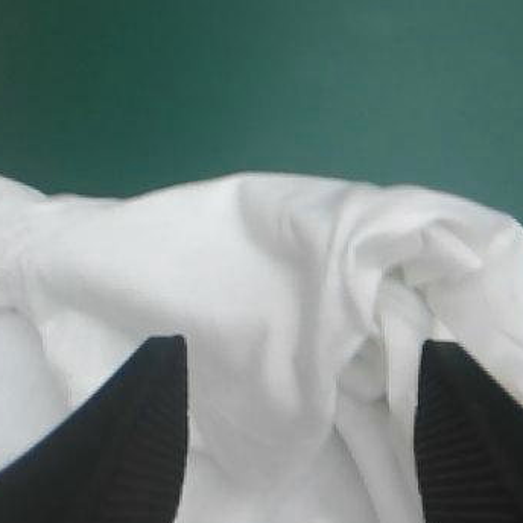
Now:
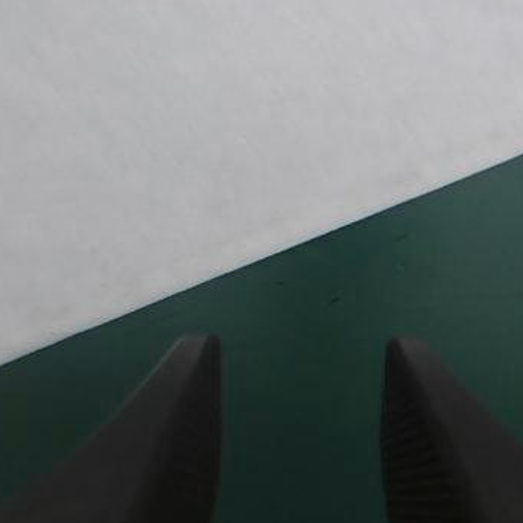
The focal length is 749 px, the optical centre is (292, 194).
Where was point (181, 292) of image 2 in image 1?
out of view
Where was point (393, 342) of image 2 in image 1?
on the gripper
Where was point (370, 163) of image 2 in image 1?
out of view
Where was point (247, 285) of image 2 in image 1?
out of view
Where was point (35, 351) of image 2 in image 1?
out of view
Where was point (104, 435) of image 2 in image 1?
on the gripper
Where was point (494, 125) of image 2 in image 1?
out of view
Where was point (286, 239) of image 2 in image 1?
out of view
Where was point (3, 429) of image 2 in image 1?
out of view
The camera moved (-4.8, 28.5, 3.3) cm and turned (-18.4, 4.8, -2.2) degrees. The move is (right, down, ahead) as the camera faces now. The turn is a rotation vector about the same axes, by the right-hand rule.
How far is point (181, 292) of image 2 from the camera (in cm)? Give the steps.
Match in image 1: out of view, so can't triangulate
Depth ~ 26.1 cm
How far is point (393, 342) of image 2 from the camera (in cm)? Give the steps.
Match in image 1: it moves with the camera, so can't triangulate
Depth ~ 11.8 cm
